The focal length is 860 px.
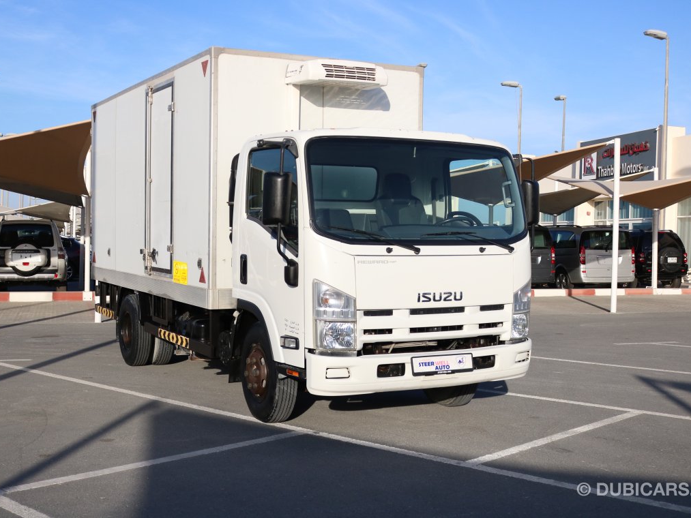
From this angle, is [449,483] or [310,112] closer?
[449,483]

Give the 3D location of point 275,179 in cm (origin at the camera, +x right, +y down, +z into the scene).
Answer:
(-54, -61, 653)

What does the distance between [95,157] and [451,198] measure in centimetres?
662

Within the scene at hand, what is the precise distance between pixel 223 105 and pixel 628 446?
4.51 meters

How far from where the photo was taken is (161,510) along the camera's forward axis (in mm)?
4995

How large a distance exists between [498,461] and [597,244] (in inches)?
785

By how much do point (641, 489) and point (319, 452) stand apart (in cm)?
225

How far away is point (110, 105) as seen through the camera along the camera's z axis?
36.5 ft

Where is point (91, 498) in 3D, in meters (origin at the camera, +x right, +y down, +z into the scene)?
(-1.57, 1.48, 5.22)

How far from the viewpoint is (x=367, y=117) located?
8.34 metres

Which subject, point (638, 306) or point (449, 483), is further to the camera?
point (638, 306)

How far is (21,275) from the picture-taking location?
20566mm

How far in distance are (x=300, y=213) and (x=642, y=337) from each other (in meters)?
10.1

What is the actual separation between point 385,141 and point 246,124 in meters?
1.52

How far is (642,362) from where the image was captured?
1168cm

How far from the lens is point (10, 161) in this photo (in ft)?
64.2

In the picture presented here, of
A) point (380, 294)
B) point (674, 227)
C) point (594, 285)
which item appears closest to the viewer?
point (380, 294)

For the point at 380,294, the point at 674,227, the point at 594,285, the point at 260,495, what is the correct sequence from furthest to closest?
1. the point at 674,227
2. the point at 594,285
3. the point at 380,294
4. the point at 260,495

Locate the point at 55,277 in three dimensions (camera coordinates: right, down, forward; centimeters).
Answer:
(-705, 44, 2061)

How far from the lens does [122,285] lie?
10.8m

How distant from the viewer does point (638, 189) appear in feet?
80.5

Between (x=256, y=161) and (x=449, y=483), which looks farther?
(x=256, y=161)

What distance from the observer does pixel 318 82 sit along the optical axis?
7.96 meters
